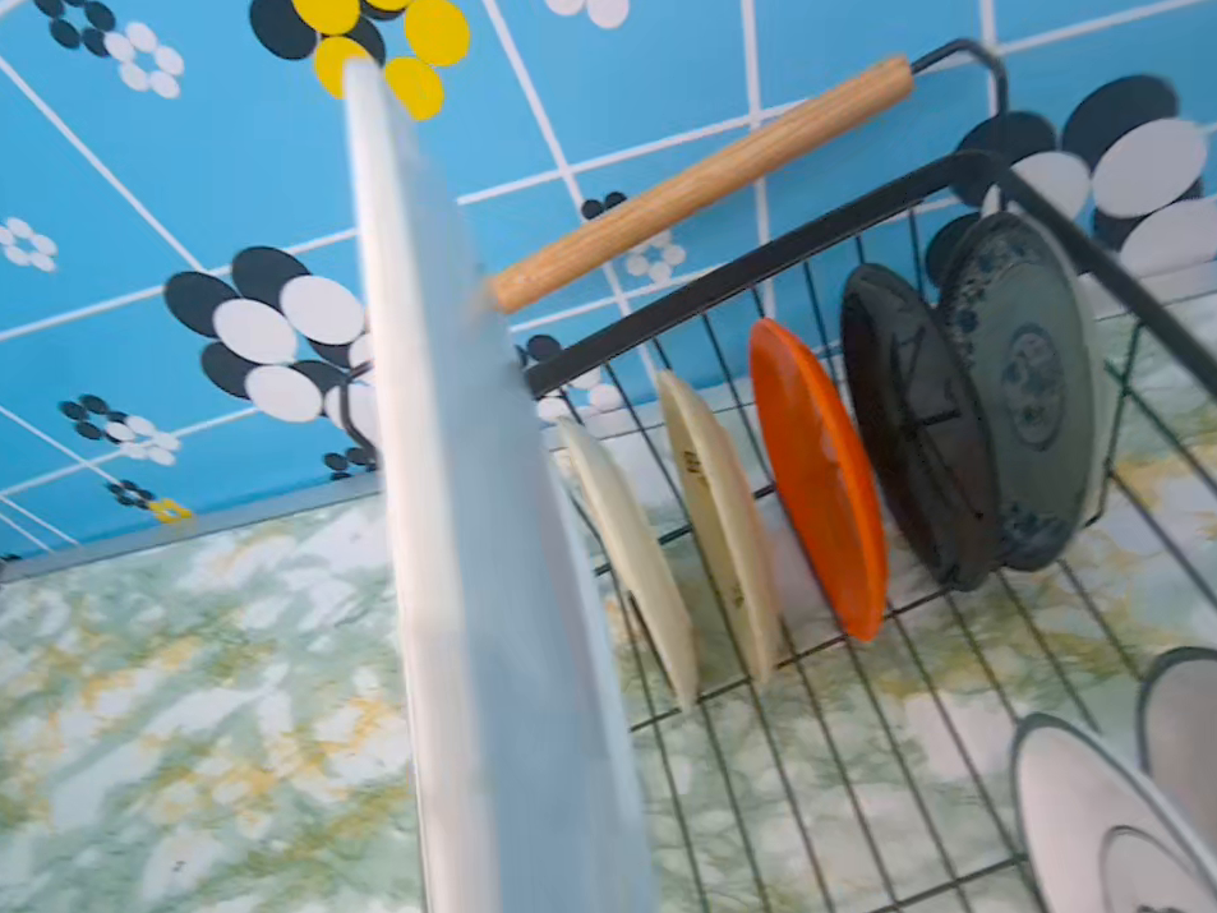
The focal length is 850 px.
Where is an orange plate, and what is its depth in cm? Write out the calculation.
Location: (815, 451)
Opposite edges: (756, 325), (883, 612)
Apparent span = sqrt((883 - 756)**2 + (612 - 325)**2) = 314 px
Physical span ~ 12.7 cm
Distance from the camera = focal length * physical span / apparent span = 850 * 12.7 / 314 = 34.4 cm
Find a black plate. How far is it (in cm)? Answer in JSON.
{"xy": [917, 407], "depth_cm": 36.3}
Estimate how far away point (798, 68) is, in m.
0.44
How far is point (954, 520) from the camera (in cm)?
36.2
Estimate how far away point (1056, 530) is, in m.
0.35
